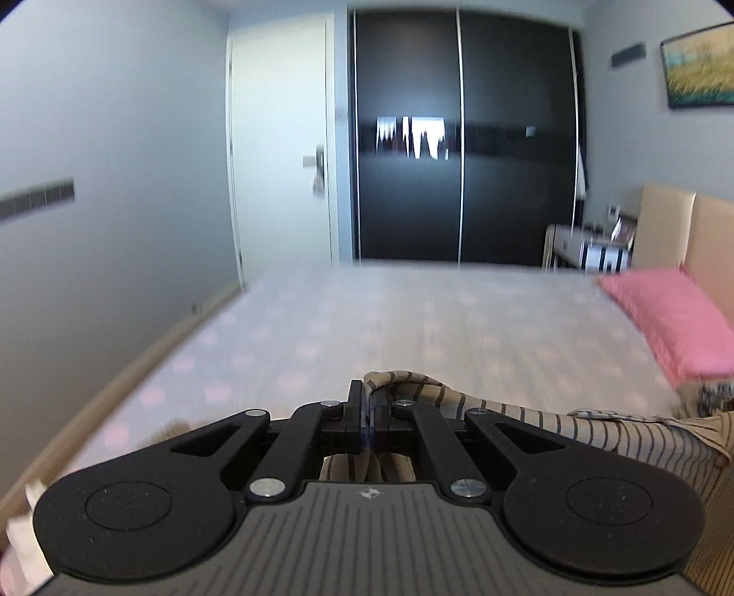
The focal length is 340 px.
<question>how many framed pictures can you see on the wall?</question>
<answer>There is one framed picture, at the upper right.</answer>
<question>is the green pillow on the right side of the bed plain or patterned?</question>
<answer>The pillow on the right is pink, not green, and it looks plain.</answer>
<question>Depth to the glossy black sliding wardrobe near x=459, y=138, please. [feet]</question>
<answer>7.0 ft</answer>
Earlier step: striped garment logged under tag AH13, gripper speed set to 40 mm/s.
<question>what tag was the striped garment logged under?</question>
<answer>AH13</answer>
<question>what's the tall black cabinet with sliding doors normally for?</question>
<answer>storing clothes</answer>
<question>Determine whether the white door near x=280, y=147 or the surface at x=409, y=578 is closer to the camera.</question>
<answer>the surface at x=409, y=578</answer>
